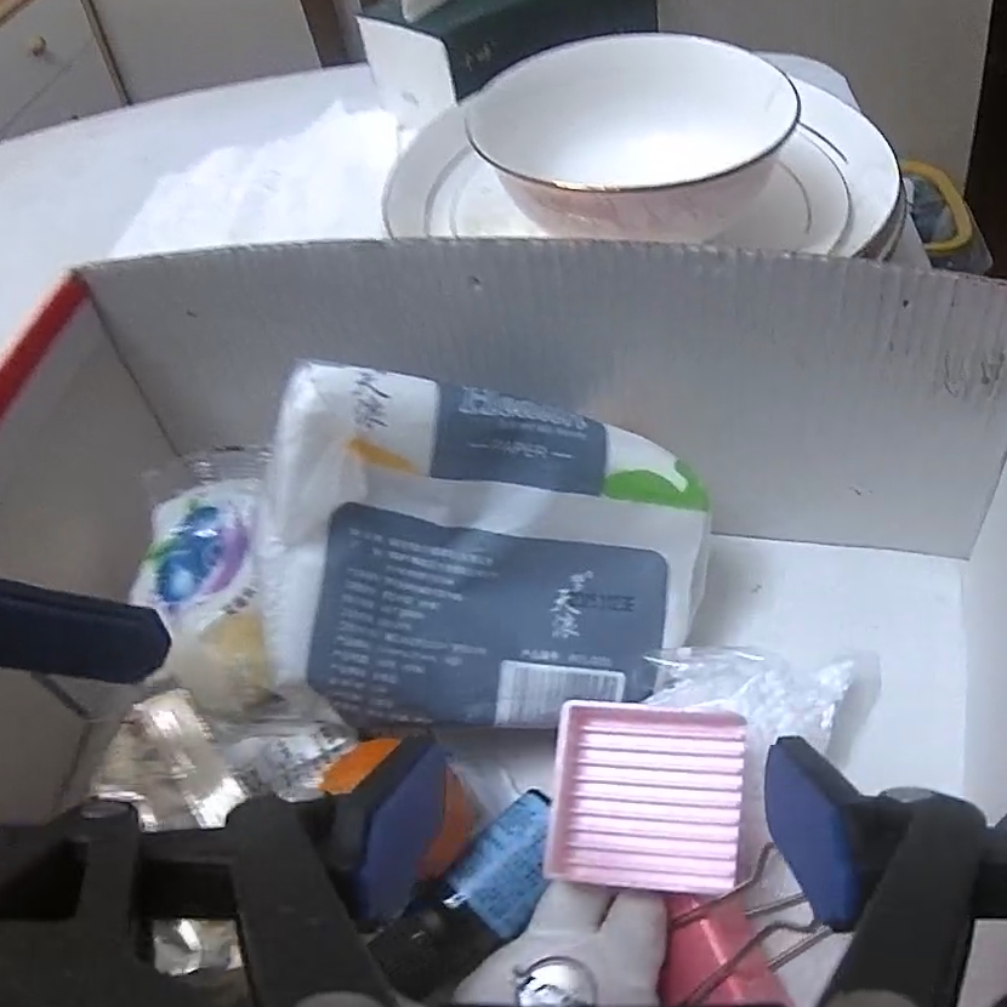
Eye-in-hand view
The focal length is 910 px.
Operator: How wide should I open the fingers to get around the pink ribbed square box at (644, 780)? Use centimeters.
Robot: 4.3 cm
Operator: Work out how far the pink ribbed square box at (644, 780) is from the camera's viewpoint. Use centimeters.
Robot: 20.5 cm
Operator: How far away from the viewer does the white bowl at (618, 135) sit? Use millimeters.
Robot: 322 mm
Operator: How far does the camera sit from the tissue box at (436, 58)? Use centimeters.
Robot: 39.1 cm
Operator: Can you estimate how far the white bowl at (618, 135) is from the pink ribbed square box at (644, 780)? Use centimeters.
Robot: 24.2 cm
